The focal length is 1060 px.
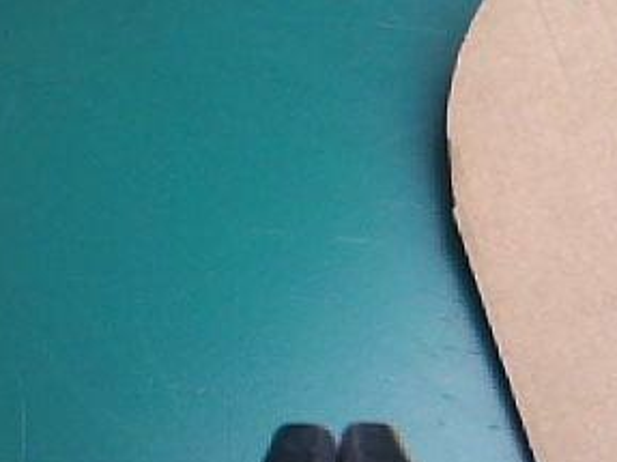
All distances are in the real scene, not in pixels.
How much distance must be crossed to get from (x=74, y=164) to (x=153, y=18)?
0.060 m

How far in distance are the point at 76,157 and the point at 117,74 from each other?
0.033 meters

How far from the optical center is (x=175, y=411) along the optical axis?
279 mm

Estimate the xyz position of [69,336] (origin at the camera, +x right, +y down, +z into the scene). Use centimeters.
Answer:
(-6.4, 2.8, 28.8)

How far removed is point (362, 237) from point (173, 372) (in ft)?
0.222

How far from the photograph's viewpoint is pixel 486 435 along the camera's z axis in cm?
28.2

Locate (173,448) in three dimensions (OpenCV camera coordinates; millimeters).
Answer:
(-35, 56, 274)

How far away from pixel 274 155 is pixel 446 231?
0.057 metres

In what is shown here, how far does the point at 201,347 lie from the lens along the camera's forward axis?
0.948 feet

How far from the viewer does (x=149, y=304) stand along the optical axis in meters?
0.294

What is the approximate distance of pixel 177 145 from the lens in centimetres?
32.1

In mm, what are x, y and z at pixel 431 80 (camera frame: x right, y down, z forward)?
(39, -48, 339)

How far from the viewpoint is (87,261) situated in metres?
0.300

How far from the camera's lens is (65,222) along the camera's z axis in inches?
12.03

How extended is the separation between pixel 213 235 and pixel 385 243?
0.050 metres

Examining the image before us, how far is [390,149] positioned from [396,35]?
0.045 metres

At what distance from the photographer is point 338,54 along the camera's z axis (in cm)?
34.1

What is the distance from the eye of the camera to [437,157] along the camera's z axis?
32.4 centimetres
